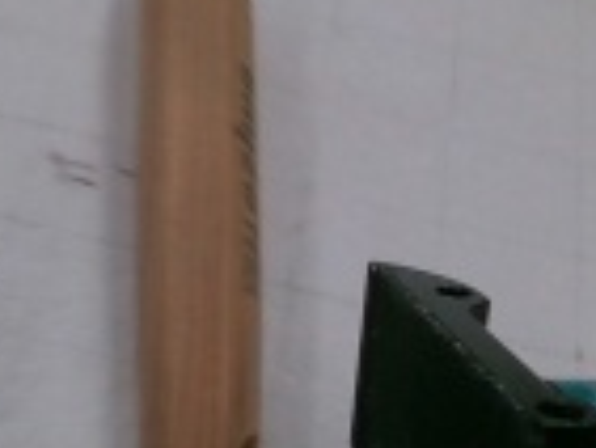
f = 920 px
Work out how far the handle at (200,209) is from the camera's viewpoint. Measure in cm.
~14 cm
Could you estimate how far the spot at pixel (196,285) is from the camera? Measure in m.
~0.13 m
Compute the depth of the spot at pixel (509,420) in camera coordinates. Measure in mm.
~77 mm
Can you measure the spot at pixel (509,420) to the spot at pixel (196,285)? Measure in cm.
~6 cm
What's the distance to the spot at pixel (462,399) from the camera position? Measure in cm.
~8 cm
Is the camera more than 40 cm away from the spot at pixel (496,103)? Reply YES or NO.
NO
